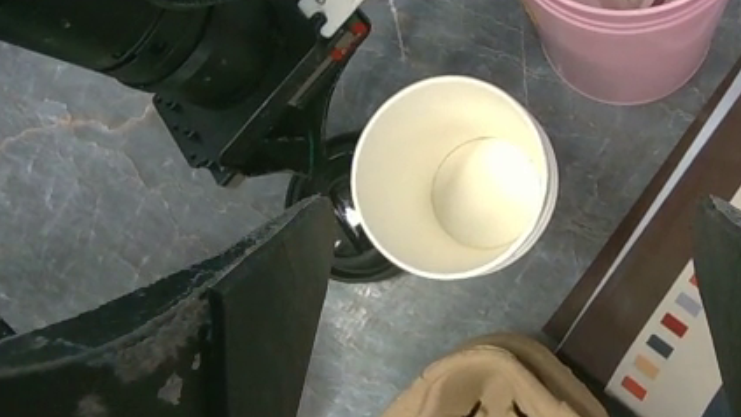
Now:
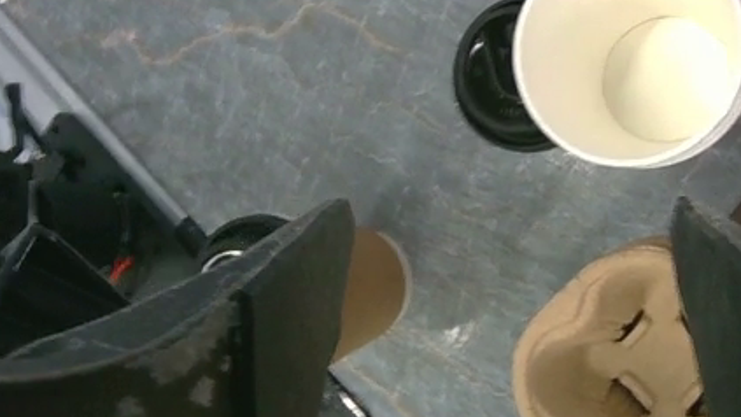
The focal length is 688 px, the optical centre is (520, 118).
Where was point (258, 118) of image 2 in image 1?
[93, 215]
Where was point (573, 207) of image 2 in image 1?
[417, 305]
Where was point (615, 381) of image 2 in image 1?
out of view
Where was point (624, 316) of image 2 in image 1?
[463, 408]
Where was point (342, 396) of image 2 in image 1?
out of view
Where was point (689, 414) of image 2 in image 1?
out of view
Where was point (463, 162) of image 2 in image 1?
hidden
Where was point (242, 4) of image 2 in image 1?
[83, 97]
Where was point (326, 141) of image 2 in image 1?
[169, 239]
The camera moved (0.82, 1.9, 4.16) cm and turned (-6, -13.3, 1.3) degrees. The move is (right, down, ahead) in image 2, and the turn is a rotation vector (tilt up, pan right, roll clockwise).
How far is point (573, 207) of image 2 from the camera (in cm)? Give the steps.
Match in image 1: (417, 305)
Lens distortion: small
Without the rotation = (417, 305) rotated by (6, 13.3, -1.3) degrees = (582, 229)
Disparity in y = 229 - 207 = 22 px
Pixels from centre = 229 - 118 = 111 px
Depth = (focal length * move down - pixels from centre * move ahead) / disparity = (688 * 1.9 - 111 * 4.16) / 22 = (1307.2 - 461.76) / 22 = 845.44 / 22 = 38.4 cm
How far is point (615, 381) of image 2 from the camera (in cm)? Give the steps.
Match in image 1: out of view, so can't triangulate
Depth: about 32.4 cm
